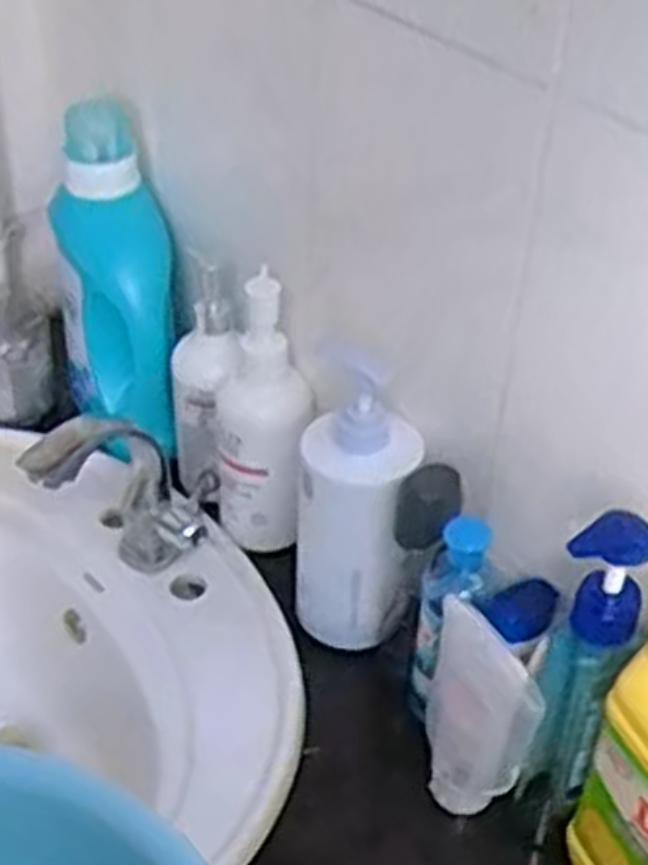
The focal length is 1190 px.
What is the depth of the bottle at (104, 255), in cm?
97.1
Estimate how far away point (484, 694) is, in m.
0.723
